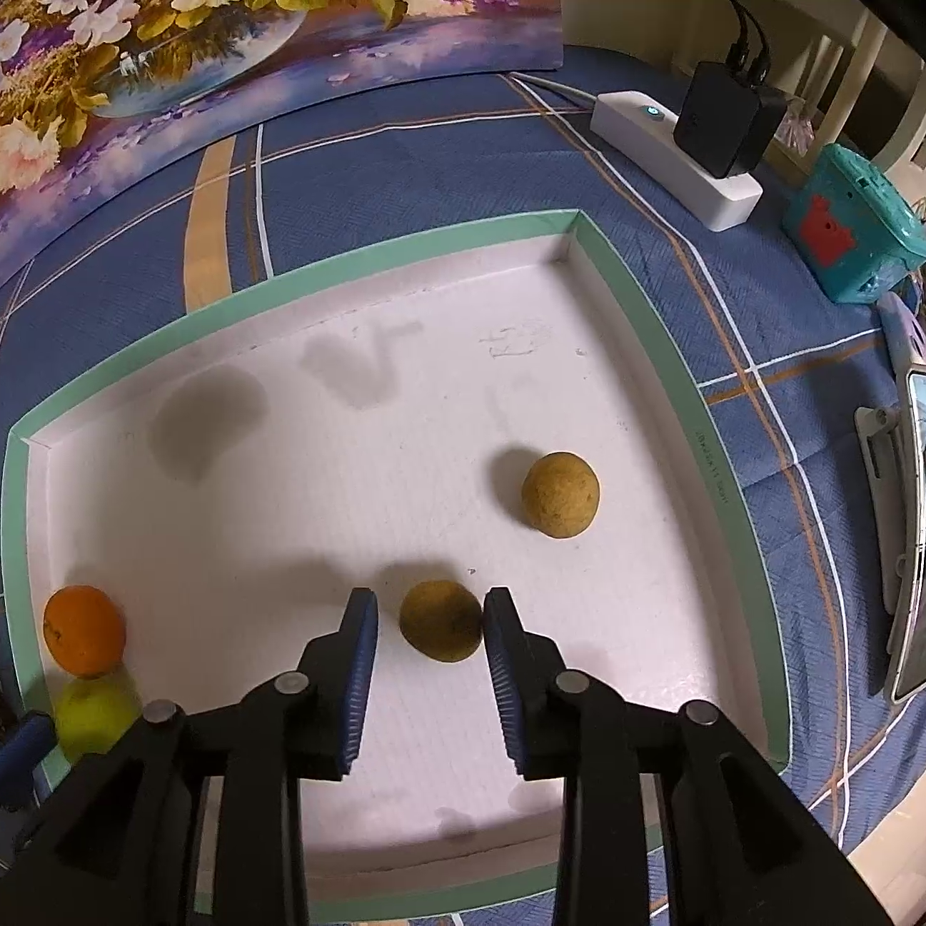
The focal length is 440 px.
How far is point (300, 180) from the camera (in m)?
0.195
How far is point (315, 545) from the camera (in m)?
0.150
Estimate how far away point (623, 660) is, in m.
0.132
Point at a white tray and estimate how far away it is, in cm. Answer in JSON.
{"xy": [255, 463], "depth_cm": 15.9}
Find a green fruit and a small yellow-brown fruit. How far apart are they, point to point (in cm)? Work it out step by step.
Green fruit: pixel (97, 711), depth ≈ 11.1 cm
Small yellow-brown fruit: pixel (561, 485), depth ≈ 12.6 cm
Difference across the image ≈ 18.1 cm
Depth difference = 12.6 - 11.1 = 1.5 cm
Straight-line distance = √(difference across the image² + depth difference²) = √(18.1² + 1.5²) = 18.2 cm
